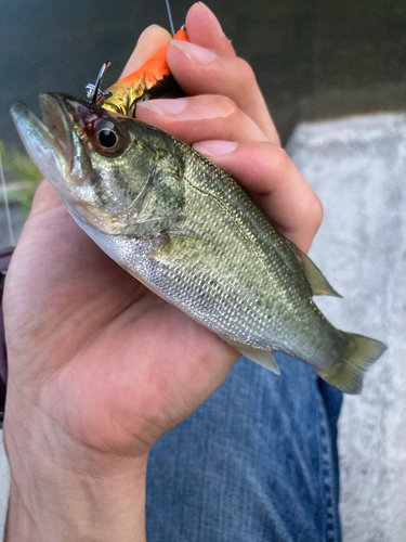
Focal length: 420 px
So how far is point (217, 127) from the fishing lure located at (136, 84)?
About 0.034 m

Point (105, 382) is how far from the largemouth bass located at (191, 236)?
About 0.065 m

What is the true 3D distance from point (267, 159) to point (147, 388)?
About 0.099 m

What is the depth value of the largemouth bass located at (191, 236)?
About 0.153 m

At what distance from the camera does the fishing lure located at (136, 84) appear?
About 0.157 m

